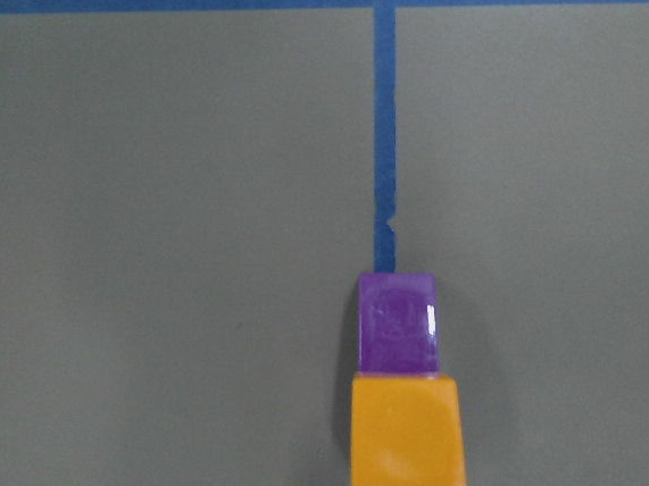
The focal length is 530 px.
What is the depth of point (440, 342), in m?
0.232
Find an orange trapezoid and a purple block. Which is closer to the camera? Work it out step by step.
Orange trapezoid: at (405, 442), depth ≈ 15.0 cm
Purple block: at (398, 323), depth ≈ 20.2 cm
Comparison: 15.0 < 20.2
Closer: orange trapezoid
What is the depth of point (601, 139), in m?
0.234
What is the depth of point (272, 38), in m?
0.239
